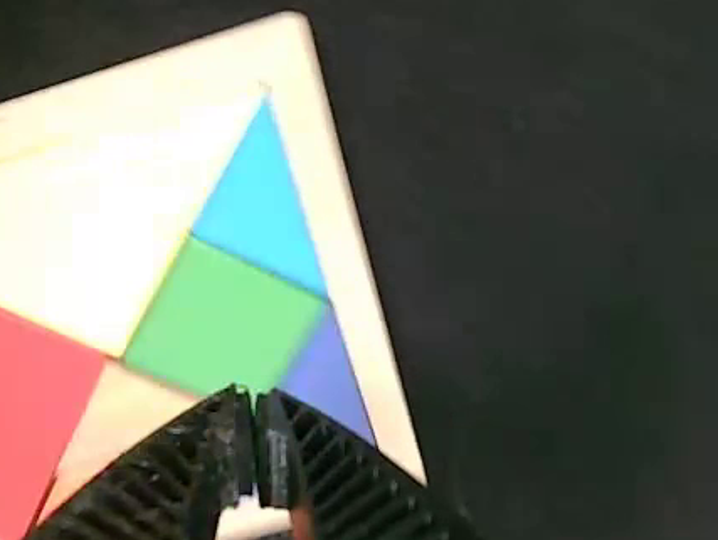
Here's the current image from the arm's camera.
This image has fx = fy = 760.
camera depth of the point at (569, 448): 0.23 metres
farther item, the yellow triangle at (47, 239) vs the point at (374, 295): the point at (374, 295)
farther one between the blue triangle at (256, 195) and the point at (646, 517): the point at (646, 517)
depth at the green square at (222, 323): 0.19 metres
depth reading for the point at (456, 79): 0.18 metres
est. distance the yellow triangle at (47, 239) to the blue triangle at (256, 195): 0.05 metres
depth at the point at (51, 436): 0.19 metres
